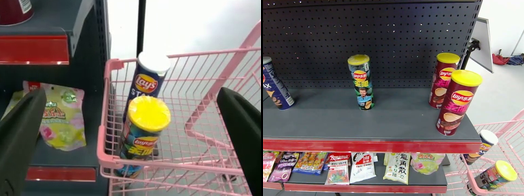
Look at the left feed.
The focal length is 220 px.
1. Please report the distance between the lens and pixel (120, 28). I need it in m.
1.901
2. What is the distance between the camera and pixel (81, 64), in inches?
28.2
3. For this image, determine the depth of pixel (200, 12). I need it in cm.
240.5
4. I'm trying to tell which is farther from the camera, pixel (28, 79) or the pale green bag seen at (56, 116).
pixel (28, 79)
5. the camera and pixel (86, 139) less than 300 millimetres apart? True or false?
False.
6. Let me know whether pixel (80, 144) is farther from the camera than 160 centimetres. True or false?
False.
